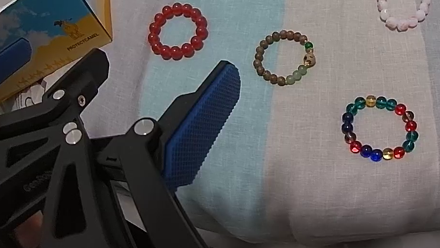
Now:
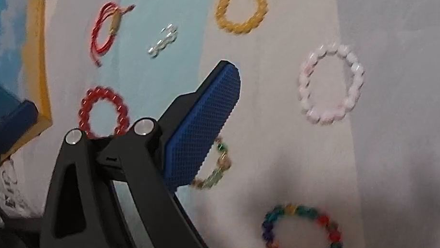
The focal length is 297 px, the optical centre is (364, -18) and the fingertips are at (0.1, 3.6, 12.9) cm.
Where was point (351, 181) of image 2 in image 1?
[424, 79]
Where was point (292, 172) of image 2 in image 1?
[372, 68]
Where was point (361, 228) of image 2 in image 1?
[433, 120]
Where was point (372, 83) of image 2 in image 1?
[437, 6]
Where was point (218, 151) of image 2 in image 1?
[304, 50]
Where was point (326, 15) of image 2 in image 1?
out of view
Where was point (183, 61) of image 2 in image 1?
out of view
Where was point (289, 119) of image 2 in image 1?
[370, 25]
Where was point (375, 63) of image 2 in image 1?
out of view
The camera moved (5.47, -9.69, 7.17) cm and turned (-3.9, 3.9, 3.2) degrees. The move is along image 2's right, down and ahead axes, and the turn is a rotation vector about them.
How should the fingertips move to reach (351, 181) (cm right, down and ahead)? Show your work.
Same point in image 1: (424, 79)
Lens distortion: too large to triangulate
Estimated depth ~ 20.9 cm
Right of the camera ~ -1.1 cm
Down from the camera ~ 16.8 cm
Offset = (right, down, depth) - fingertips = (-1.1, 16.8, 20.9) - (0.1, 3.6, 12.9) = (-1.2, 13.2, 8.0) cm
Is that point where the fingertips would close? no
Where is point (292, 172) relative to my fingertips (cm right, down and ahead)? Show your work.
Same point in image 1: (372, 68)
Lens distortion: too large to triangulate
Estimated depth ~ 20.8 cm
Right of the camera ~ -6.1 cm
Down from the camera ~ 16.0 cm
Offset = (right, down, depth) - fingertips = (-6.1, 16.0, 20.8) - (0.1, 3.6, 12.9) = (-6.2, 12.4, 7.9) cm
Is that point where the fingertips would close? no
